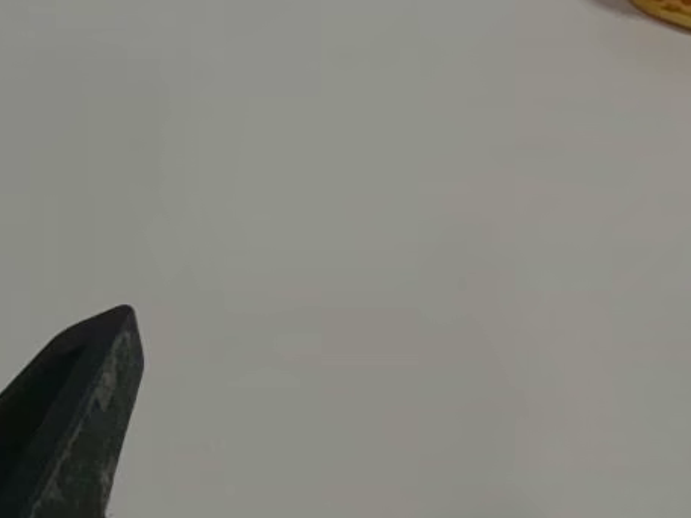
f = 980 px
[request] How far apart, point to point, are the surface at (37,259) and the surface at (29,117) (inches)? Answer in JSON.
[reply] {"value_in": 3.1}
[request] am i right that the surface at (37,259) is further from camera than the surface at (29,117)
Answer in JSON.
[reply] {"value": false}
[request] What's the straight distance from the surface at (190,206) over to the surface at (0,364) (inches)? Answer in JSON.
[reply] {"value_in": 2.9}
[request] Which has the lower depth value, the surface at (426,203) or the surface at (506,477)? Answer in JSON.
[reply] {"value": "surface at (506,477)"}
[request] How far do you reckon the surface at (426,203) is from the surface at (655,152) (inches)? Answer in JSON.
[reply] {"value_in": 3.0}
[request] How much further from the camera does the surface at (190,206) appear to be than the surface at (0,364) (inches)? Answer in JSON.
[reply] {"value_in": 1.8}
